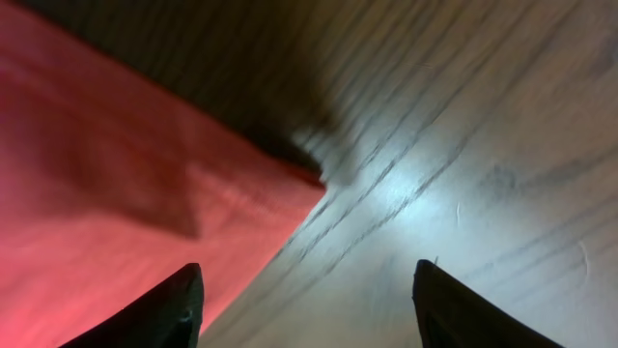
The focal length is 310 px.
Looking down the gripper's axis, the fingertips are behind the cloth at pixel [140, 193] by 0.020 m.
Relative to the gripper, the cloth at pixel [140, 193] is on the left.
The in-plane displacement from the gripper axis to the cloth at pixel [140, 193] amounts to 0.056 m left and 0.021 m up.
